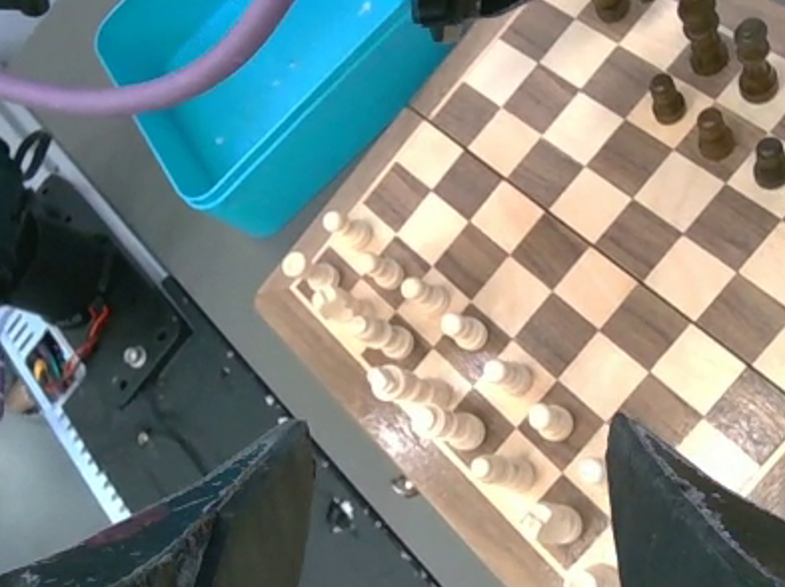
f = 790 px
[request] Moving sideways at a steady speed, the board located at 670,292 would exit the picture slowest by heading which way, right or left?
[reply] Left.
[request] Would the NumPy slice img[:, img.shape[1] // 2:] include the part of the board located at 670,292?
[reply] Yes.
